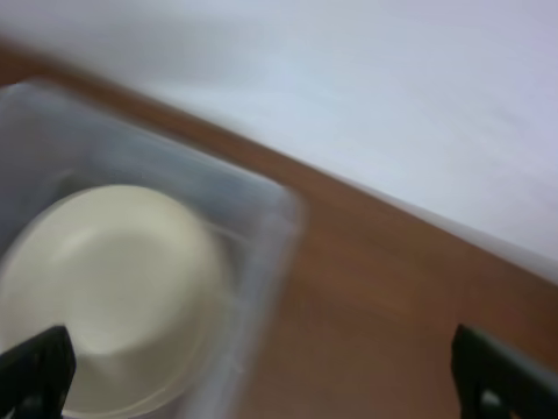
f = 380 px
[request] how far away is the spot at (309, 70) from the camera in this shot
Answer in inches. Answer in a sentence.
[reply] From the lens, the spot at (309, 70) is about 15 in away.
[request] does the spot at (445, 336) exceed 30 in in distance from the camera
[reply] No
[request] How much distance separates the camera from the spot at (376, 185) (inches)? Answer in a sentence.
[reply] From the lens, the spot at (376, 185) is about 20 in away.
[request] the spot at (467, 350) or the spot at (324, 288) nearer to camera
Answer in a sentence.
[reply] Of the spot at (467, 350) and the spot at (324, 288), the one in front from the camera's view is the spot at (467, 350).
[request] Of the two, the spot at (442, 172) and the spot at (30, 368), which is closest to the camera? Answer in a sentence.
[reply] For the spot at (442, 172) versus the spot at (30, 368), closer to the camera is the spot at (30, 368).
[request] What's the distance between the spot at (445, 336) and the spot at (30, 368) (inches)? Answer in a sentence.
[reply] The spot at (445, 336) and the spot at (30, 368) are 19 in apart.
